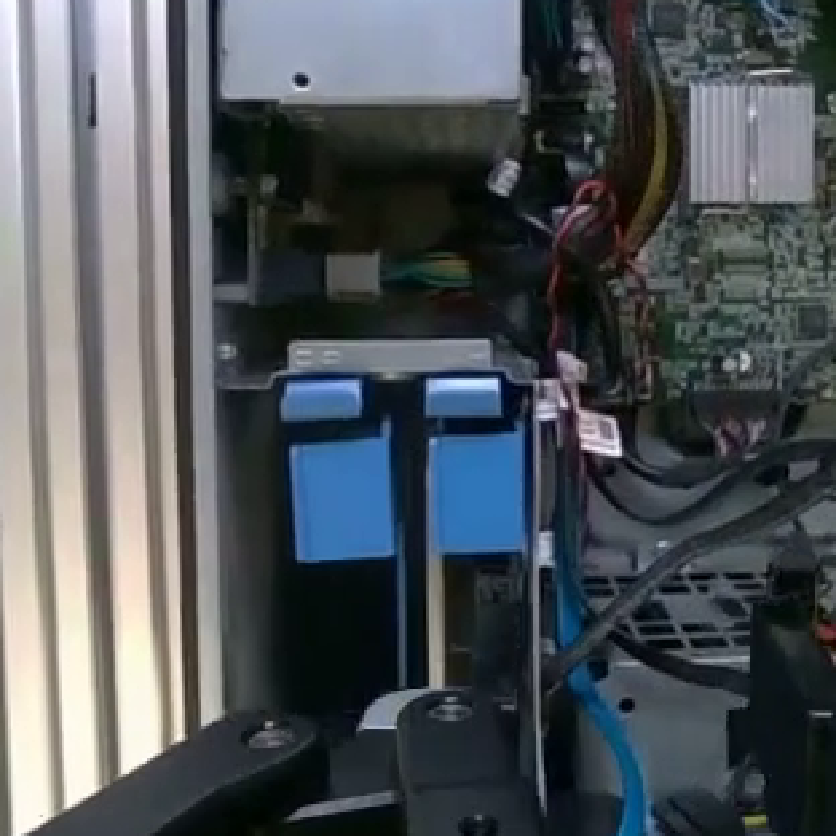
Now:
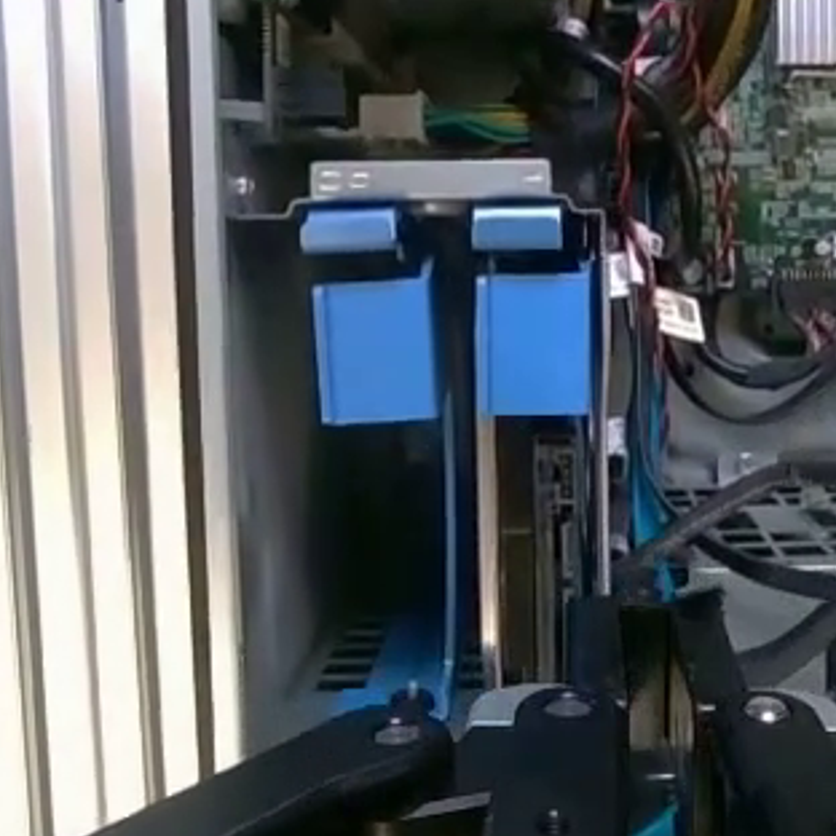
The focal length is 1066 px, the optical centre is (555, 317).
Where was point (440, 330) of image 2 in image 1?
[396, 474]
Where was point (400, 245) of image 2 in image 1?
[364, 410]
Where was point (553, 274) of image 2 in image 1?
[493, 434]
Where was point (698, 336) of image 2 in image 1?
[617, 451]
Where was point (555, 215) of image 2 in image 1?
[496, 386]
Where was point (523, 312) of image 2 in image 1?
[468, 466]
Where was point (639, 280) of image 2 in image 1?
[565, 406]
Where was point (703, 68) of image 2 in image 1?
[622, 225]
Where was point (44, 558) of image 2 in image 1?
[12, 644]
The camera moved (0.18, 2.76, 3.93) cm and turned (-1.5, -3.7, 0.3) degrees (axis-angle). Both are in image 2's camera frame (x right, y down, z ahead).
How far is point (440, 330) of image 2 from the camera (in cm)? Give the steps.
Same point in image 1: (396, 474)
Lens distortion: small
With the camera's turn undone = (396, 474) rotated by (1.5, 3.7, -0.3) degrees = (467, 445)
Disparity in y = 445 - 330 = 115 px
Pixels from centre = 445 - 317 = 128 px
Depth = (focal length * move down - pixels from centre * move ahead) / disparity = (1066 * 2.76 - 128 * 3.93) / 115 = (2942.16 - 503.04) / 115 = 2439.12 / 115 = 21.2 cm
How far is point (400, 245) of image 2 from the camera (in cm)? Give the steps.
Same point in image 1: (364, 410)
Lens distortion: small
With the camera's turn undone = (364, 410) rotated by (1.5, 3.7, -0.3) degrees = (435, 382)
Disparity in y = 382 - 245 = 137 px
Pixels from centre = 382 - 317 = 65 px
Depth = (focal length * move down - pixels from centre * move ahead) / disparity = (1066 * 2.76 - 65 * 3.93) / 137 = (2942.16 - 255.45) / 137 = 2686.71 / 137 = 19.6 cm
